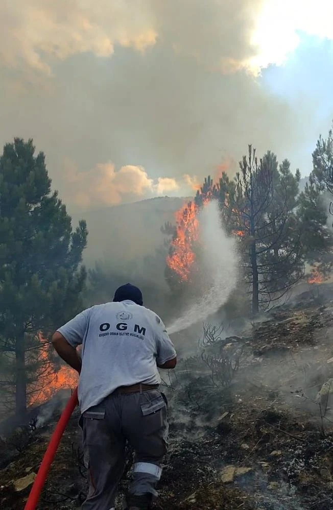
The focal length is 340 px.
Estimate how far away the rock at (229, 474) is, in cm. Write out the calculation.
Endpoints: (228, 466), (228, 482)
Physical size ~ 14.8 cm
Size in pixels = 482 - 466 = 16 px
Depth = focal length * physical size / size in pixels = 340 * 14.8 / 16 = 314.5 cm
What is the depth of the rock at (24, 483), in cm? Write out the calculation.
Endpoints: (13, 486), (36, 475)
Physical size ~ 25.5 cm
Size in pixels = sqrt((36 - 13)**2 + (486 - 475)**2) = 25 px
Depth = focal length * physical size / size in pixels = 340 * 25.5 / 25 = 346.8 cm
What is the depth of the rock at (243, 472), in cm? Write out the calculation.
Endpoints: (233, 475), (251, 468)
Physical size ~ 17.0 cm
Size in pixels = sqrt((251 - 233)**2 + (475 - 468)**2) = 19 px
Depth = focal length * physical size / size in pixels = 340 * 17.0 / 19 = 304.2 cm
